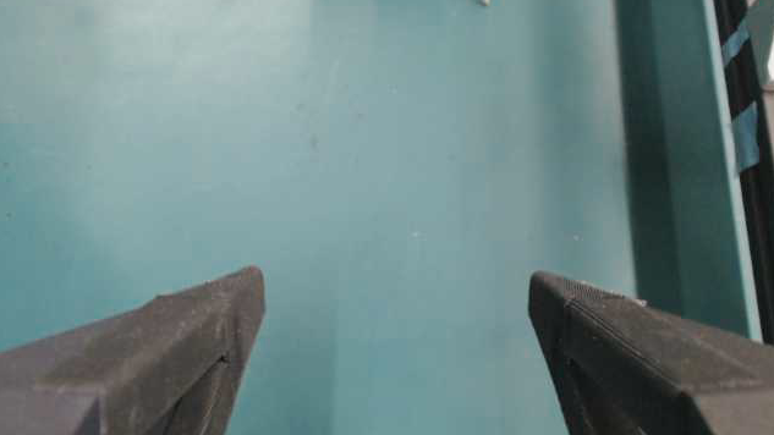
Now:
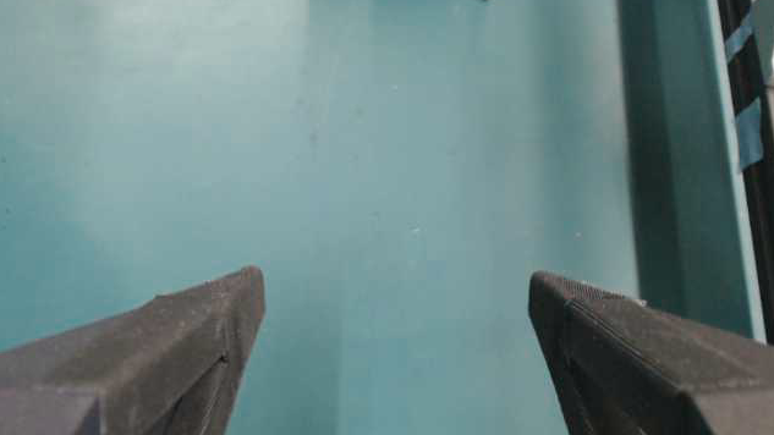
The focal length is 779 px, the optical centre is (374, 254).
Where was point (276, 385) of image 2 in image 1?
[276, 386]
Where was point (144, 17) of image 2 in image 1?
[145, 21]
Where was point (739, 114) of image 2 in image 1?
[735, 116]
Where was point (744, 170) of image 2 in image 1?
[740, 172]
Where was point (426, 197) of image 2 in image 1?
[425, 199]
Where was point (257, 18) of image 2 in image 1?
[257, 22]
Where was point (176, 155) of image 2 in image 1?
[177, 158]
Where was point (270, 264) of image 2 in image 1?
[270, 265]
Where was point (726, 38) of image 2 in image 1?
[723, 42]
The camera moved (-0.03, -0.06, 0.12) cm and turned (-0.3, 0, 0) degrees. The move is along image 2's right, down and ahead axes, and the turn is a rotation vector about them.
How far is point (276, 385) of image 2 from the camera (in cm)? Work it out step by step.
In image 1: (276, 386)
Lens distortion: small
With the camera's turn undone = (276, 386) rotated by (0.3, 0, 0) degrees = (276, 382)
Shift in y = 382 - 385 = -3 px, too small to triangulate
Estimated depth ~ 21.8 cm
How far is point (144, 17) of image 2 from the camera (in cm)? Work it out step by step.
In image 1: (145, 21)
Lens distortion: small
With the camera's turn undone = (145, 21) rotated by (0.3, 0, 0) degrees = (145, 17)
Shift in x = 145 - 144 = 1 px, too small to triangulate
Estimated depth ~ 26.2 cm
